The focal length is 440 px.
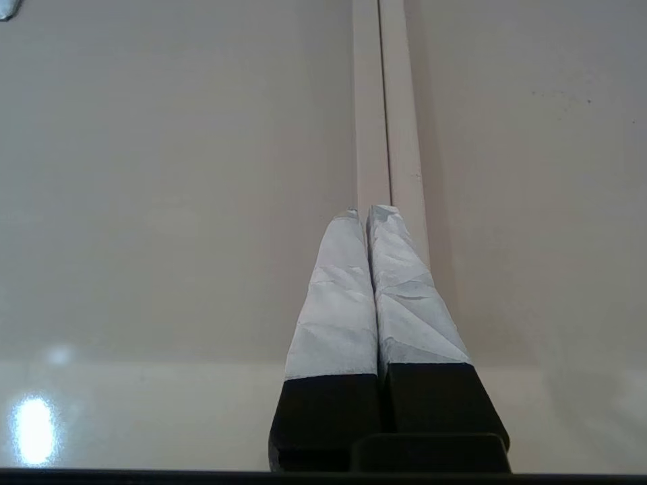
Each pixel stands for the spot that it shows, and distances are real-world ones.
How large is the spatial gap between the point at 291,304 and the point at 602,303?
45.8cm

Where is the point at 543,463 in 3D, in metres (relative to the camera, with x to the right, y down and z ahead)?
(0.277, 0.278, 0.542)

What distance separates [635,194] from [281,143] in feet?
1.902

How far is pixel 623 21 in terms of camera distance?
2.647 feet

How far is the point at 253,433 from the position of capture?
588mm

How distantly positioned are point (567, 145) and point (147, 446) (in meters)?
0.791

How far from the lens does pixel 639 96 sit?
0.754m

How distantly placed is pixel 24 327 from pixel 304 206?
0.456 meters

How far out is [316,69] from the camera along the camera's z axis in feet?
2.583

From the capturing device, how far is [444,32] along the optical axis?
0.803 m

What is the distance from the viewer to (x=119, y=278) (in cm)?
66.5

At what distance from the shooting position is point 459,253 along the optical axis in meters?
0.667

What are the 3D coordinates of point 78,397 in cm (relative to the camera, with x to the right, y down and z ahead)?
(-34.4, 21.8, 60.9)

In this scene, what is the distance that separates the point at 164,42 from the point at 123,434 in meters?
0.671

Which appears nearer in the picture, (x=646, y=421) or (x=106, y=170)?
(x=646, y=421)

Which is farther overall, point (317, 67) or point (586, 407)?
point (317, 67)

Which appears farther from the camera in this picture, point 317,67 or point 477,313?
point 317,67

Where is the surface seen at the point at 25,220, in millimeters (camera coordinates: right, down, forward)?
(-478, -35, 698)

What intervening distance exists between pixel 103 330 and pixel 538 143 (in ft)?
2.449

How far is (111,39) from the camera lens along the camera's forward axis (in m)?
0.815

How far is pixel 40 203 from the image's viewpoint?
70.8 centimetres
